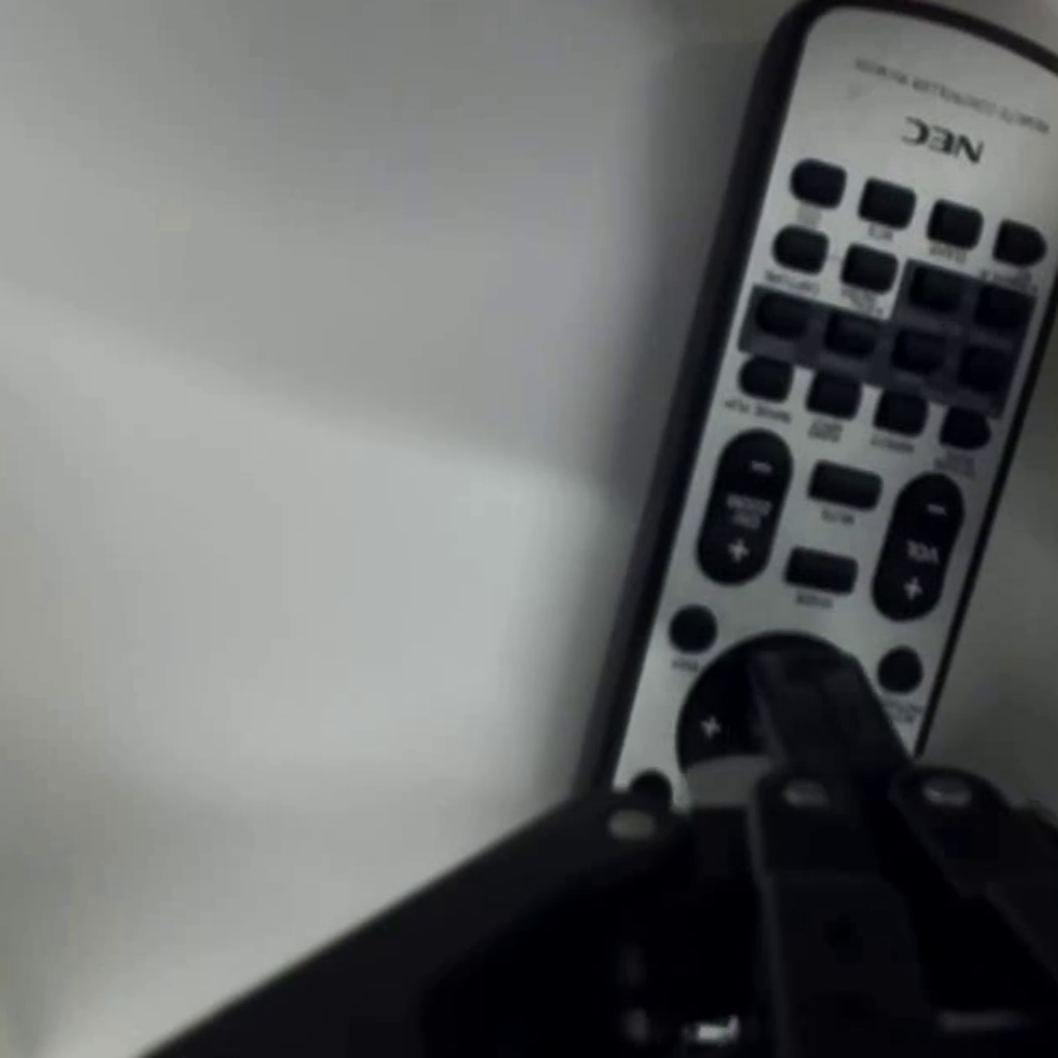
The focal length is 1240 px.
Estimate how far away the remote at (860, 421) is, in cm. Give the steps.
Physical size ≈ 5.0 cm
Opposite edges: (683, 376), (1010, 459)
Apparent size = sqrt((1010 - 683)^2 + (459 - 376)^2) = 337 px
Depth = focal length * physical size / apparent size = 1240 * 5.0 / 337 = 18.4 cm
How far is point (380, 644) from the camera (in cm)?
18.7
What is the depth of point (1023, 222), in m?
0.172
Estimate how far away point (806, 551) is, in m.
0.177
